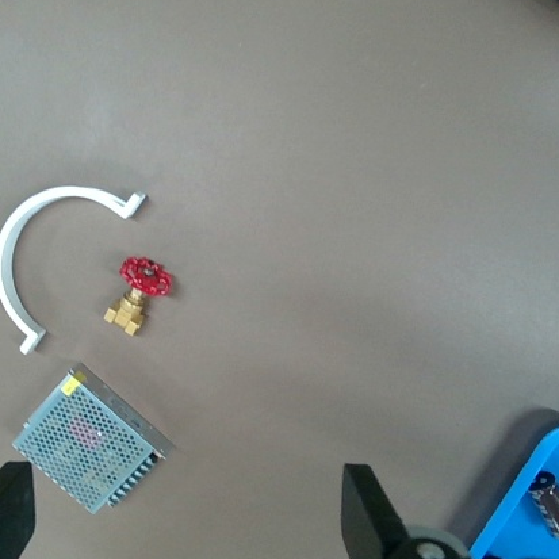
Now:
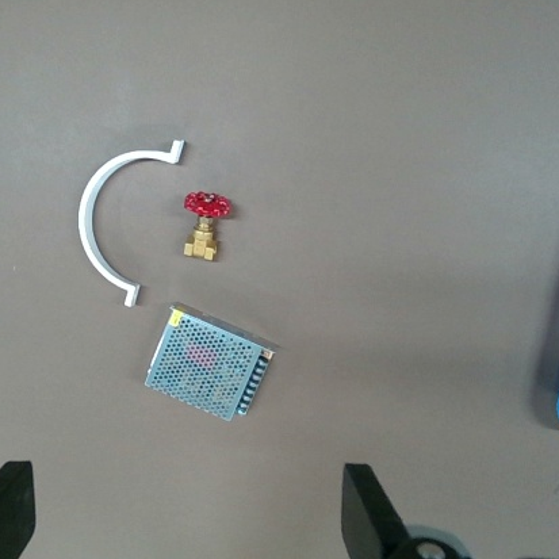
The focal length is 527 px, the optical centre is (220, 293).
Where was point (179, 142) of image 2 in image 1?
[139, 197]
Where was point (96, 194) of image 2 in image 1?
[30, 217]
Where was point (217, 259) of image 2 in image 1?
[139, 333]
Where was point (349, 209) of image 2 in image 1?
[297, 330]
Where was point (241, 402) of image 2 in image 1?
[114, 494]
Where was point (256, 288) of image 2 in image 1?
[171, 379]
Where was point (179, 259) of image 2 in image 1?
[97, 318]
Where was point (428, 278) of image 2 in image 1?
[353, 429]
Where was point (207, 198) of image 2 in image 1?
[149, 268]
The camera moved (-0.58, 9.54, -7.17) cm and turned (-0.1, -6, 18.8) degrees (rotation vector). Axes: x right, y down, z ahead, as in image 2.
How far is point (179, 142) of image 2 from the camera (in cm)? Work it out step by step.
Match in image 1: (139, 197)
Lens distortion: small
With the camera's turn undone = (139, 197) rotated by (0.1, 6, -18.8) degrees = (168, 219)
Parallax in y = 219 - 142 = 77 px
Pixels from centre = 219 - 293 = -74 px
Depth = (focal length * move down - pixels from centre * move ahead) / parallax = (527 * 9.54 - (-74) * (-7.17)) / 77 = (5027.58 - 530.58) / 77 = 4497 / 77 = 58.4 cm
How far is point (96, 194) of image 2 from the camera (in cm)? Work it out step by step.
Match in image 1: (30, 217)
Lens distortion: small
With the camera's turn undone = (30, 217) rotated by (0.1, 6, -18.8) degrees = (76, 273)
Parallax in y = 273 - 194 = 79 px
Pixels from centre = 273 - 293 = -20 px
Depth = (focal length * move down - pixels from centre * move ahead) / parallax = (527 * 9.54 - (-20) * (-7.17)) / 79 = (5027.58 - 143.4) / 79 = 4884.18 / 79 = 61.8 cm
